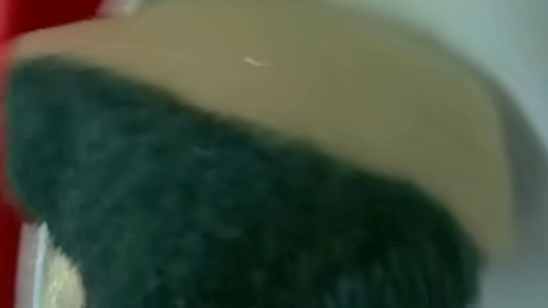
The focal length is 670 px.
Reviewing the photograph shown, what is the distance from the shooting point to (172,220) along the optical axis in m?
0.069

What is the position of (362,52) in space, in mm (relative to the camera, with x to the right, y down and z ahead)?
(11, -13, 85)

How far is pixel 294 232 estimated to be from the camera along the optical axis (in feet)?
0.252

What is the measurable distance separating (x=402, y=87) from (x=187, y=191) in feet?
0.105

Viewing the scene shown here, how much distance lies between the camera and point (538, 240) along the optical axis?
0.310 feet

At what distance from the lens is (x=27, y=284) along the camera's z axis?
3.88 inches

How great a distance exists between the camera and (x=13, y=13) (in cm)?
8.4

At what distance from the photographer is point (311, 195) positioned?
0.251ft

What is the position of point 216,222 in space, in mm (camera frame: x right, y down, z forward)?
(-6, 7, 70)

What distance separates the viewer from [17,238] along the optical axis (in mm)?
94

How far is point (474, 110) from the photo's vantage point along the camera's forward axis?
9.0cm

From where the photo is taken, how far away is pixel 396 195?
84 millimetres

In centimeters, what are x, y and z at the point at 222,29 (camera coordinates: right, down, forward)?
(-0.6, -1.5, 8.0)
